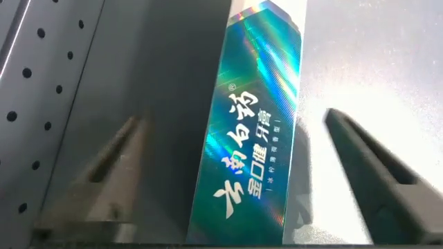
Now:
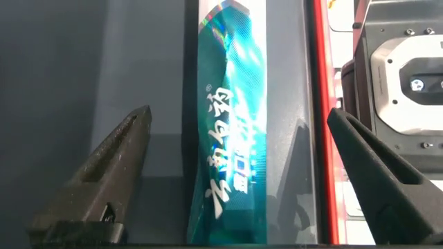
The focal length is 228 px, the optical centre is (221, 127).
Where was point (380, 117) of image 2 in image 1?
out of view
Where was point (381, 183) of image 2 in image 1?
on the gripper
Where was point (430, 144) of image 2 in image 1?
out of view
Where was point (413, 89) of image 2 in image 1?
out of view
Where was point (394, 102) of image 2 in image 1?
out of view
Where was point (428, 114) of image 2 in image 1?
out of view
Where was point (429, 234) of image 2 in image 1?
on the gripper
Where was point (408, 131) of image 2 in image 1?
out of view
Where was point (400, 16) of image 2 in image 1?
out of view
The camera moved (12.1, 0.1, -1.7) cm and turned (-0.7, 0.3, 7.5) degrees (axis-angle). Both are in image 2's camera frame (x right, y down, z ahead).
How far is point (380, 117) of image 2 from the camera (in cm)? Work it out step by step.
Match in image 1: out of view, so can't triangulate
Depth by eye ~ 31.8 cm
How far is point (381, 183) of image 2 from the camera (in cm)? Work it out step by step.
Match in image 1: it moves with the camera, so can't triangulate
Depth by eye ~ 8.4 cm
